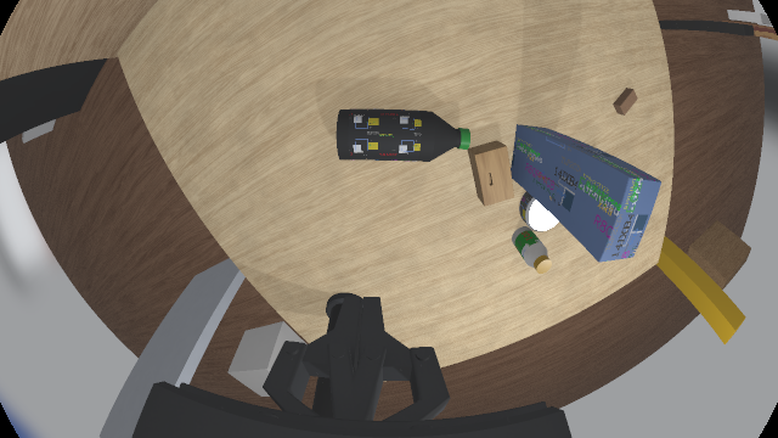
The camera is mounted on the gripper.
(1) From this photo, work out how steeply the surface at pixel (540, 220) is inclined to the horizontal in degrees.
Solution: About 0°.
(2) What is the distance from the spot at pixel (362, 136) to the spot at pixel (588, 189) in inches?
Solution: About 10 in.
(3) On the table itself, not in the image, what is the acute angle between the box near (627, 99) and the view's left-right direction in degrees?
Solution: About 49°.
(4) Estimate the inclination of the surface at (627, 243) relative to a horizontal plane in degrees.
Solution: About 0°.
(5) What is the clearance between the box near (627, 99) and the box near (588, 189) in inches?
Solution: About 7 in.
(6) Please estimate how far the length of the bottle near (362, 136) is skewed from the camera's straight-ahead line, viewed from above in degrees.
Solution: About 87°.
